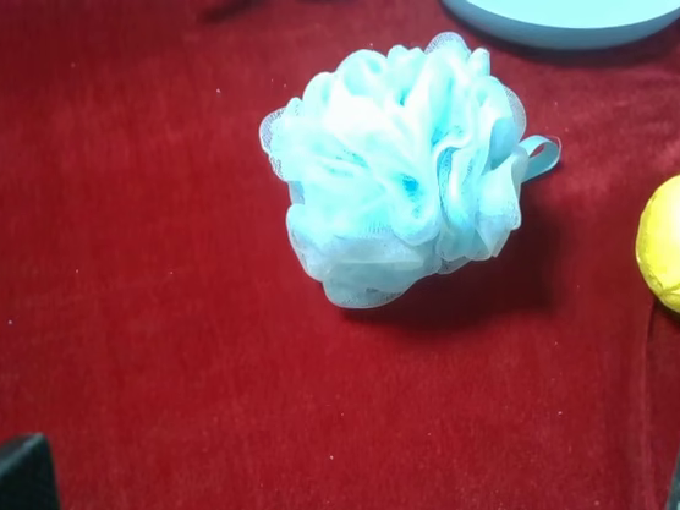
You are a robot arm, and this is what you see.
### Sideways, where's the blue bath sponge compared to the fingertips?
right by 1.0 inches

### How far does the TCP still need to travel forward to reach the level of the blue bath sponge?
approximately 9.0 inches

